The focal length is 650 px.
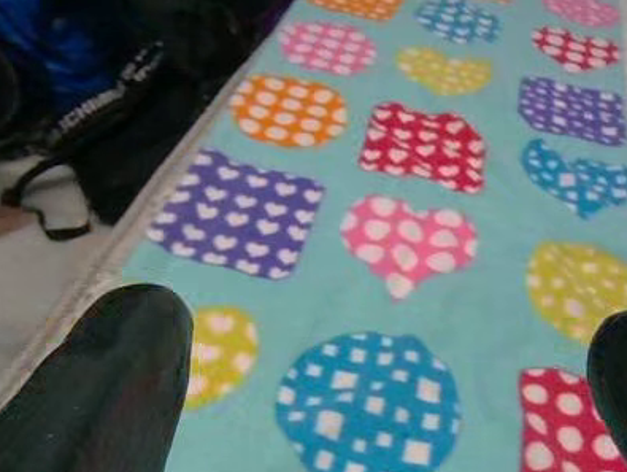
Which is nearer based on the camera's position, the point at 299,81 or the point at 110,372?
the point at 110,372

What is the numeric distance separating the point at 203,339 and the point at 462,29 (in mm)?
671

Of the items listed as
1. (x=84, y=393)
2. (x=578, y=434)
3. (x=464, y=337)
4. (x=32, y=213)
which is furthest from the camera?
(x=32, y=213)

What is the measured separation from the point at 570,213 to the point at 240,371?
0.394 metres

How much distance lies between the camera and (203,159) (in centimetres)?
65.0

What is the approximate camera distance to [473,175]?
2.252ft

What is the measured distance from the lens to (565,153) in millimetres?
740

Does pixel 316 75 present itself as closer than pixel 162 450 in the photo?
No

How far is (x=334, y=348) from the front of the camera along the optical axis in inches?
19.37

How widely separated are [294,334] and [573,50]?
69.9 centimetres

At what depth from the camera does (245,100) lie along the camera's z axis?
0.738 m

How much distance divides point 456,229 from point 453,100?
244mm

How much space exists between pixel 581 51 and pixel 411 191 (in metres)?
0.477

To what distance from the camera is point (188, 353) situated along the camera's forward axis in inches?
4.08

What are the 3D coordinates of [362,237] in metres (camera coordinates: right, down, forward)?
(0.046, 0.002, 0.593)

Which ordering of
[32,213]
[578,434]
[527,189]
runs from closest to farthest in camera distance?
[578,434], [527,189], [32,213]

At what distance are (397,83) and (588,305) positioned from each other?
0.388 metres

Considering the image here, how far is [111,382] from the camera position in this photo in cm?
7.1

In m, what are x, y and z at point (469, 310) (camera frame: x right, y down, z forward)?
(0.134, 0.064, 0.536)

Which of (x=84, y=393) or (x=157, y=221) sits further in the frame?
(x=157, y=221)

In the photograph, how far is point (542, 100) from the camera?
2.704 ft

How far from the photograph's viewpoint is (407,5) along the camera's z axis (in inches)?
38.68

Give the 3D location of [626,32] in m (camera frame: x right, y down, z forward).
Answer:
(0.508, -0.330, 1.027)
